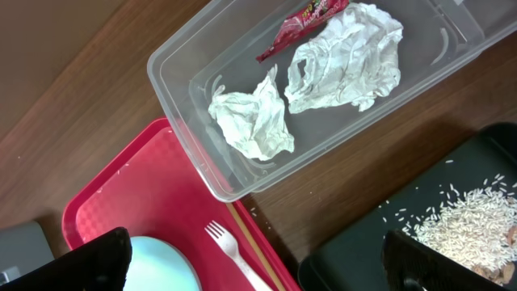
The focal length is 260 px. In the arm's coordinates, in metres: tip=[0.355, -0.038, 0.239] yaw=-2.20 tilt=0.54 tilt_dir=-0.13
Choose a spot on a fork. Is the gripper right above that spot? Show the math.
Fork: pixel (223, 238)
Going straight down, the gripper lands at: (311, 180)
Gap right in the picture ≈ -0.119 m
Gap up in the picture ≈ -0.083 m
Picture right, in the arm's axes = (cos(yaw), sin(yaw)) = (cos(-2.20), sin(-2.20)) = (-0.589, -0.808)
Picture up, in the arm's axes = (-sin(yaw), cos(yaw)) = (0.808, -0.589)
Move = gap right × picture right + gap up × picture up = -0.119 × (-0.589, -0.808) + (-0.083) × (0.808, -0.589) = (0.003, 0.145) m
Goal = tip + move = (0.355, -0.038) + (0.003, 0.145) = (0.358, 0.107) m
Distance to move = √(0.003² + 0.145²) = 0.145 m
Lined up (within 0.02 m)? 0.145 ≥ 0.02, so no
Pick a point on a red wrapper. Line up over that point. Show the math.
Red wrapper: pixel (302, 23)
Going straight down, the gripper lands at: (311, 180)
Gap right in the picture ≈ -0.008 m
Gap up in the picture ≈ 0.191 m
Picture right, in the arm's axes = (cos(yaw), sin(yaw)) = (cos(-2.20), sin(-2.20)) = (-0.589, -0.808)
Picture up, in the arm's axes = (-sin(yaw), cos(yaw)) = (0.808, -0.589)
Move = gap right × picture right + gap up × picture up = -0.008 × (-0.589, -0.808) + 0.191 × (0.808, -0.589) = (0.159, -0.106) m
Goal = tip + move = (0.355, -0.038) + (0.159, -0.106) = (0.514, -0.144) m
Distance to move = √(0.159² + (-0.106)²) = 0.191 m
Lined up to begin with (within 0.02 m)? 0.191 ≥ 0.02, so no
